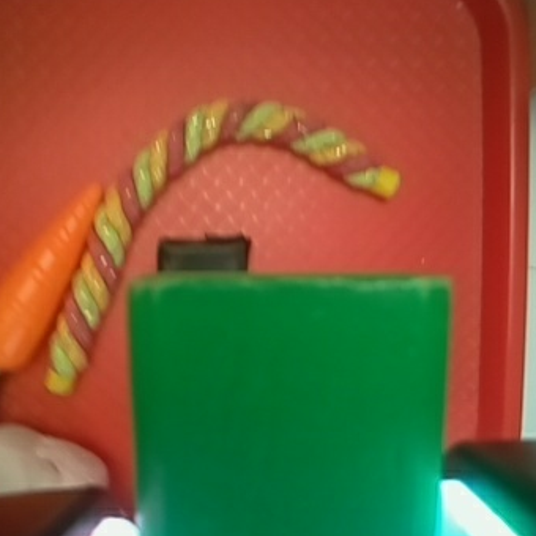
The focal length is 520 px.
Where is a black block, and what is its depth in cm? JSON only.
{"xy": [202, 254], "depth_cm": 22.4}
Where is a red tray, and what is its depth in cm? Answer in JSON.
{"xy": [506, 189], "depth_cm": 24.3}
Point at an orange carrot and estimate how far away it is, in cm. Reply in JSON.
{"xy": [33, 290], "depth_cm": 22.2}
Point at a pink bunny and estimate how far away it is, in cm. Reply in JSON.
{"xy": [27, 454], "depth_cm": 22.8}
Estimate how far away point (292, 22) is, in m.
0.23
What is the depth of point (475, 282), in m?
0.26
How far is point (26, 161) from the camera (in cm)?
22.9
